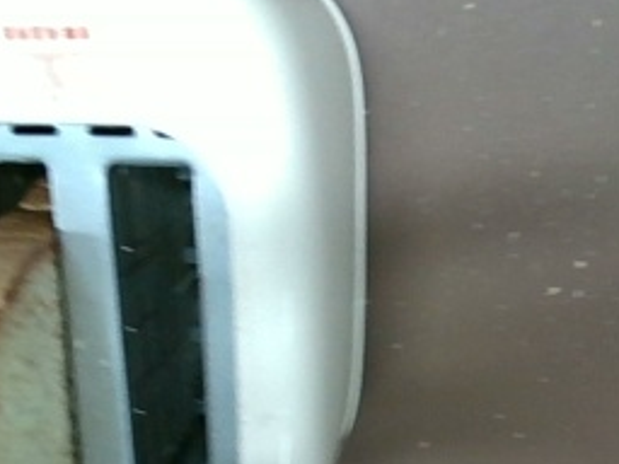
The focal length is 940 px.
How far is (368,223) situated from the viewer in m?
0.432

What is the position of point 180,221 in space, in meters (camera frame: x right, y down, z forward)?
(-0.041, -0.003, 0.311)

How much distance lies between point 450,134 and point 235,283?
0.585 ft

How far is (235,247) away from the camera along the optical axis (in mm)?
271

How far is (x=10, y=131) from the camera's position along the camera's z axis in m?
0.278

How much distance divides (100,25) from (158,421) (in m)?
0.124

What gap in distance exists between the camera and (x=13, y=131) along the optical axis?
27.9 cm

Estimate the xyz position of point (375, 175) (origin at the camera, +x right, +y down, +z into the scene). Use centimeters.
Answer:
(3.1, -2.4, 42.7)

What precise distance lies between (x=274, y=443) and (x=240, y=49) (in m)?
0.114

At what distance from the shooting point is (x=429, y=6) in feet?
1.347

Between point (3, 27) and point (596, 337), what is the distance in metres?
0.287

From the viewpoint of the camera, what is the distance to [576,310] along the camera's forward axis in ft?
1.400

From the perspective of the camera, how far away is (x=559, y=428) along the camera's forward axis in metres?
0.439

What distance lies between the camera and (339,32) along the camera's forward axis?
0.401 meters

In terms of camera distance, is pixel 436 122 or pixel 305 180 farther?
pixel 436 122

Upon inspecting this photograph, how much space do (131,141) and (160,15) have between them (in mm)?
35

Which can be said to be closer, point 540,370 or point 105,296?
point 105,296

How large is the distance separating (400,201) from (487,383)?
0.316ft

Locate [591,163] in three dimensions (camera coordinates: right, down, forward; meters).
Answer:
(0.125, -0.030, 0.414)

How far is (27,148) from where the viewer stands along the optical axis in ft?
0.916
